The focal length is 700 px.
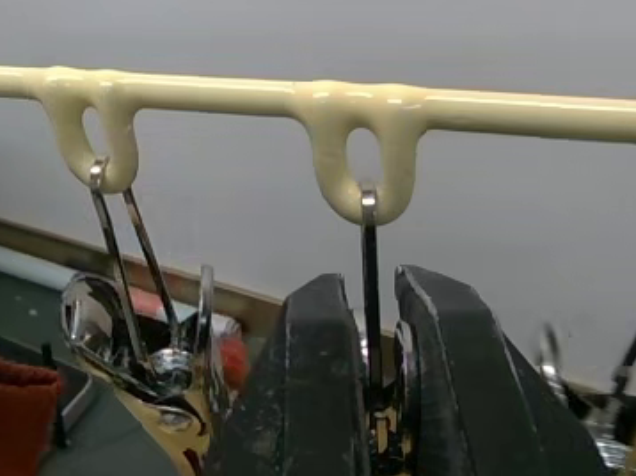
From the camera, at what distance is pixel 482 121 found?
0.341 ft

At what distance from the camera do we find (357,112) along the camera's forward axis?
105 mm

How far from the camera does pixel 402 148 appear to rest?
0.109 metres

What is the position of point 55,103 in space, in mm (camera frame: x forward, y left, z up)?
(127, 49, 25)

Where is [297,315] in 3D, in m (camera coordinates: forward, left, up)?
(0.084, 0.002, -0.009)

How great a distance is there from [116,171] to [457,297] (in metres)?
0.082

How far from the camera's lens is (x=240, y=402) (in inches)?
2.94

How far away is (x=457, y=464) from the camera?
6.5 cm

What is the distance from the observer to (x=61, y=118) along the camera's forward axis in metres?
0.130

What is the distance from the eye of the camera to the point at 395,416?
0.090 m

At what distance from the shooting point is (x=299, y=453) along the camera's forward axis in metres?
0.064

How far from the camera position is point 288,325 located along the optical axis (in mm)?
82

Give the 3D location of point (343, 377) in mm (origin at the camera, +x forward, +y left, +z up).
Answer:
(73, -3, -14)
